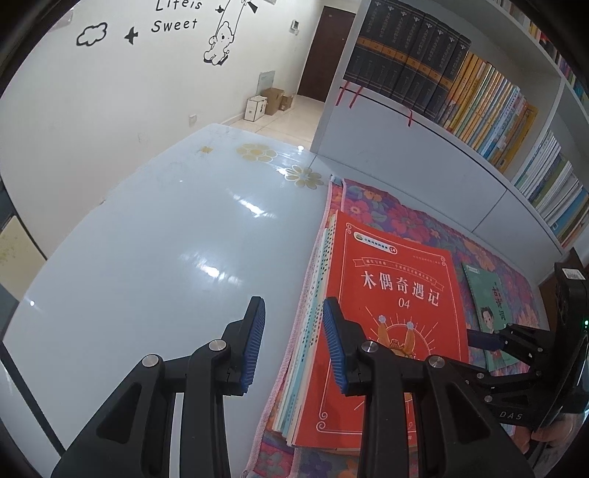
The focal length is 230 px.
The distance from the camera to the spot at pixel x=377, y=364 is 6.7 cm.
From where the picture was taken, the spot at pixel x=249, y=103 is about 224.1 cm away.
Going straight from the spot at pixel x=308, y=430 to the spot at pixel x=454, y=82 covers 60.0 cm.
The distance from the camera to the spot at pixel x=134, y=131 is 101.8 cm.
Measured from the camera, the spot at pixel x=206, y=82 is 142.5 cm away.
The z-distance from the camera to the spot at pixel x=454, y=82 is 29.0 cm.
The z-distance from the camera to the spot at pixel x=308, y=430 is 10.9 cm.
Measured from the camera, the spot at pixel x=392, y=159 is 44.7 cm away.
